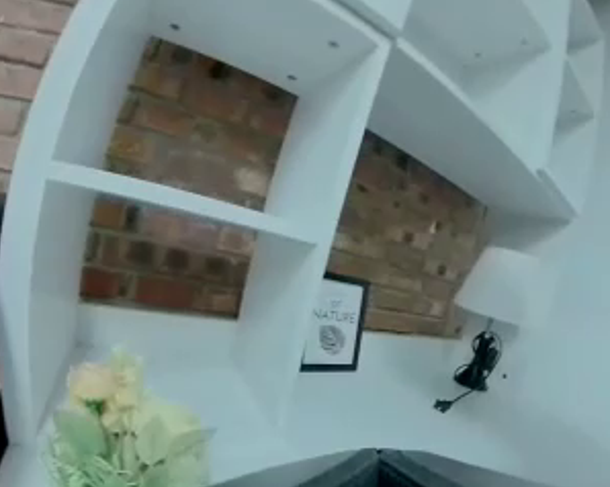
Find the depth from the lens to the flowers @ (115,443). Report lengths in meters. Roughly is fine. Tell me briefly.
Close to 0.19 m.
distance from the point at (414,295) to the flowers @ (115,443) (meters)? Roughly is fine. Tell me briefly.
Around 0.77 m, point to point.
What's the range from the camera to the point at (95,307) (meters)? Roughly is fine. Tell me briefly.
Estimated at 0.43 m.
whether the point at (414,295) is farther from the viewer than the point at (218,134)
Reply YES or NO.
YES
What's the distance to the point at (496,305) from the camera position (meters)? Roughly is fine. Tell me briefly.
Estimated at 0.60 m.
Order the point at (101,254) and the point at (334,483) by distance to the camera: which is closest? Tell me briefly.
The point at (334,483) is in front.
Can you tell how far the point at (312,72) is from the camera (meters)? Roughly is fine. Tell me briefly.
Maybe 0.44 m.
